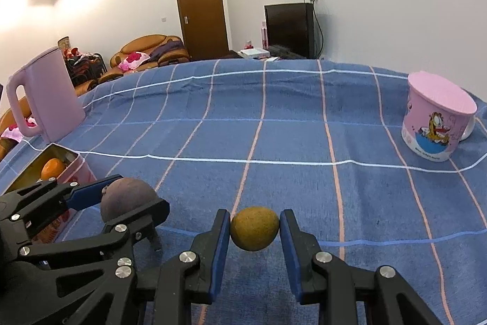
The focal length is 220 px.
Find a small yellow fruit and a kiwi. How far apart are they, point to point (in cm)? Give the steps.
Small yellow fruit: pixel (255, 226), depth ≈ 11.0 cm
Kiwi: pixel (126, 194), depth ≈ 12.6 cm
Difference in the image plane ≈ 8.7 cm
Depth difference = 12.6 − 11.0 = 1.6 cm
Total distance = √(difference in the image plane² + depth difference²) = √(8.7² + 1.6²) = 8.8 cm
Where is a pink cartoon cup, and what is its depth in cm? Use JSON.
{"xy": [434, 123], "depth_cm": 17.2}
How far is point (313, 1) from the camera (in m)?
1.253
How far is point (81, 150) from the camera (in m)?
0.292
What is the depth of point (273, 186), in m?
0.196
